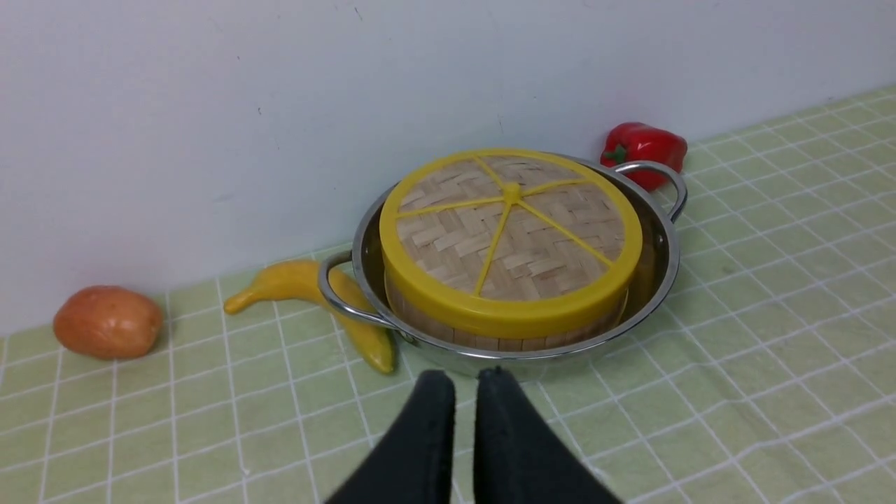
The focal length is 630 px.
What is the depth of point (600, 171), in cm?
61.5
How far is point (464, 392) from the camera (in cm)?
51.1
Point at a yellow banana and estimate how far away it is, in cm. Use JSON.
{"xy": [284, 281], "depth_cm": 59.0}
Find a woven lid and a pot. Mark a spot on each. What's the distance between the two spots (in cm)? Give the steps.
Woven lid: pixel (512, 228), depth ≈ 50.3 cm
Pot: pixel (465, 359), depth ≈ 47.4 cm
Difference in the image plane ≈ 10.7 cm
Depth difference = 50.3 − 47.4 = 2.9 cm
Total distance = √(difference in the image plane² + depth difference²) = √(10.7² + 2.9²) = 11.1 cm
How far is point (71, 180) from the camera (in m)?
0.53
